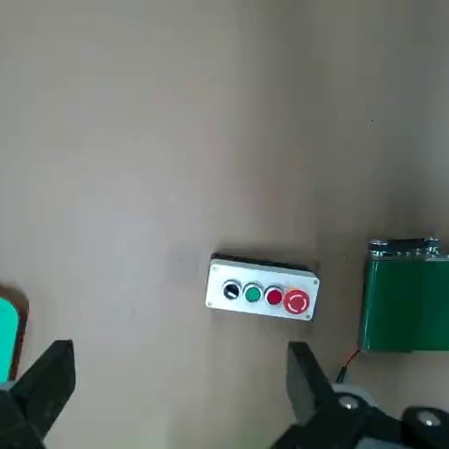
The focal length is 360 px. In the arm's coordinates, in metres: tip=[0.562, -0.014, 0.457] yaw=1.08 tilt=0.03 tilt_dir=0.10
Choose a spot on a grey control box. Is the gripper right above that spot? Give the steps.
Grey control box: pixel (263, 288)
Going straight down, the gripper lands at: (197, 217)
Error right in the image ≈ 0.101 m
Error up in the image ≈ -0.102 m
Image right, in the arm's axes = (cos(yaw), sin(yaw)) = (cos(1.08), sin(1.08)) = (0.471, 0.882)
Image up, in the arm's axes = (-sin(yaw), cos(yaw)) = (-0.882, 0.471)
Move = error right · image right + error up · image up = 0.101 · (0.471, 0.882) + (-0.102) · (-0.882, 0.471) = (0.138, 0.041) m
Goal = tip + move = (0.562, -0.014) + (0.138, 0.041) = (0.700, 0.027) m
Distance to move = √(0.138² + 0.041²) = 0.144 m
Lined up (within 0.02 m)? 0.144 ≥ 0.02, so no
